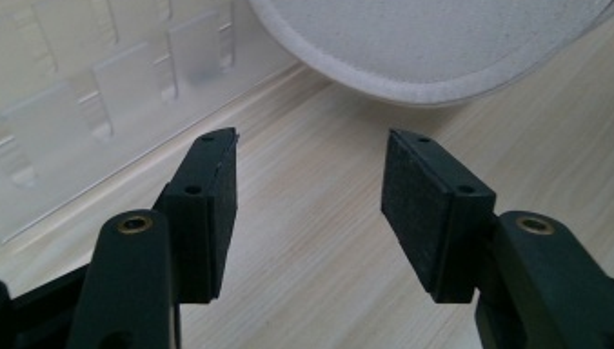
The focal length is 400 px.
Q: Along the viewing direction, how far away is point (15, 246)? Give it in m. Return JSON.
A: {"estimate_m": 0.188}
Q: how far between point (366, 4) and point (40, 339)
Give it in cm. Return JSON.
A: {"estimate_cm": 20.3}
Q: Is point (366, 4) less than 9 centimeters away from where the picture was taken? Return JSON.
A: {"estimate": false}
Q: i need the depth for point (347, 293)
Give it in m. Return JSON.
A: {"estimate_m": 0.188}
